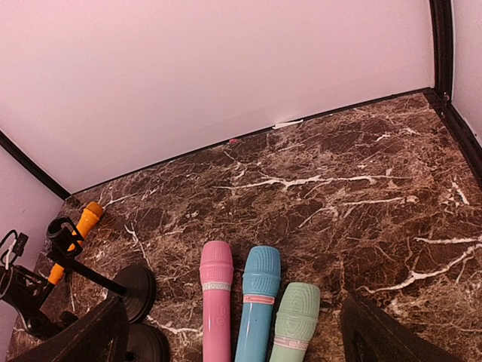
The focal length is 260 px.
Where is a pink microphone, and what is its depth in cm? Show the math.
Pixel: (217, 302)
Edge pixels: (202, 301), (230, 301)
Apparent size = 230 − 202 = 28 px
Actual size ≈ 3.3 cm
Distance = focal length × actual size ÷ apparent size = 260 × 3.3 ÷ 28 = 30.6 cm
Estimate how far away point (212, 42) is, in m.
0.41
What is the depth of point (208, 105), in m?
0.51
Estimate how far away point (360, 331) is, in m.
0.08
